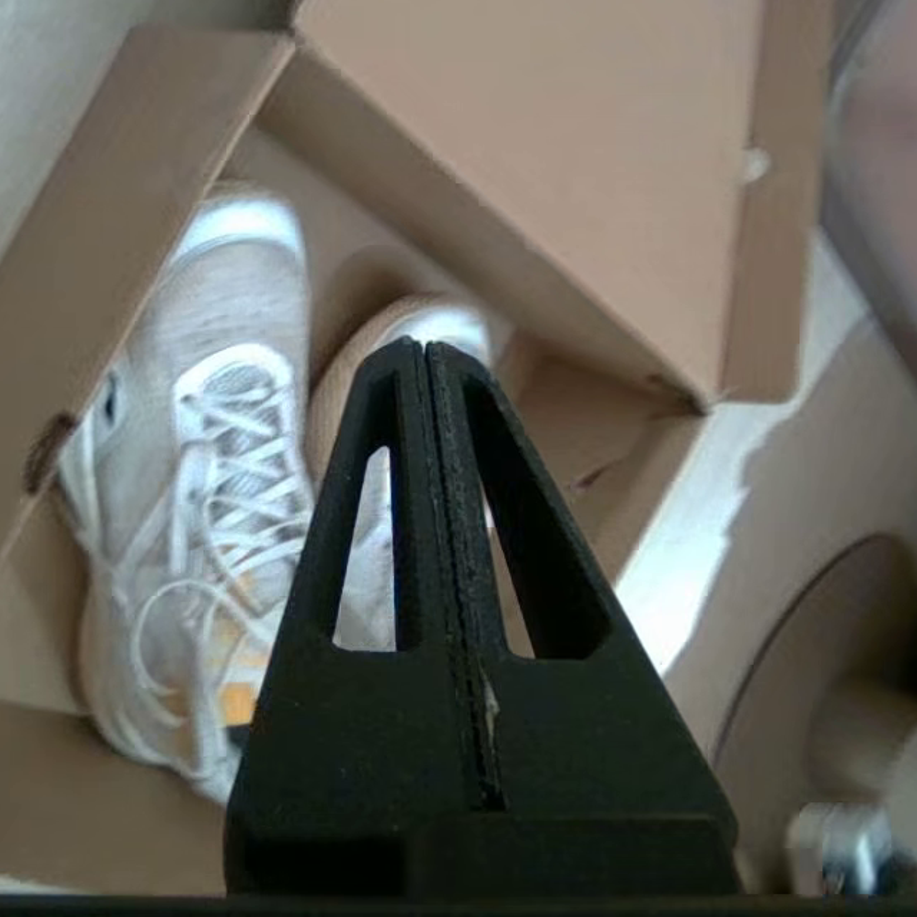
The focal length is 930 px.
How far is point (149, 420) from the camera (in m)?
0.37
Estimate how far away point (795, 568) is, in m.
0.83
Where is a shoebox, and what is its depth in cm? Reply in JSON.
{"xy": [529, 105], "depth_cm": 37.2}
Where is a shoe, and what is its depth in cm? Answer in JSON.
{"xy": [185, 474], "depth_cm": 36.8}
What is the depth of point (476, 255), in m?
0.42
